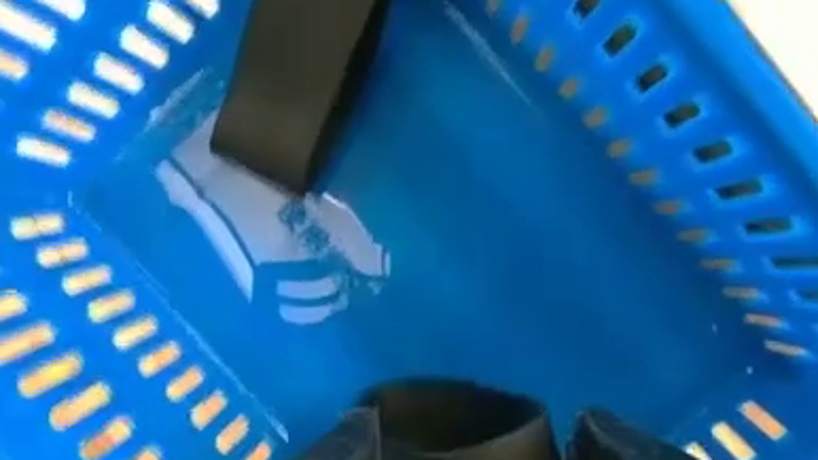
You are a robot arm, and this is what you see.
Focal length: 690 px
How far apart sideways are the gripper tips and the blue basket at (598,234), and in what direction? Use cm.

For the blue basket at (598,234): 2.5 centimeters right.

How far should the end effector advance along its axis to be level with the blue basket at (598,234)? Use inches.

I'd say 1.5 inches.

